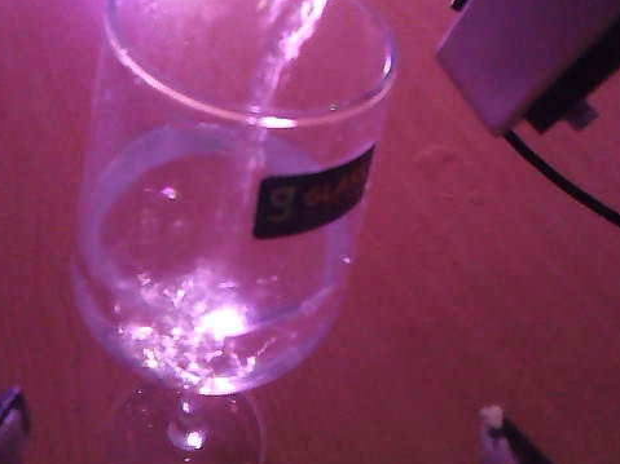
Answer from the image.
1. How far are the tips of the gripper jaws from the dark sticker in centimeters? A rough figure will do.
4 cm
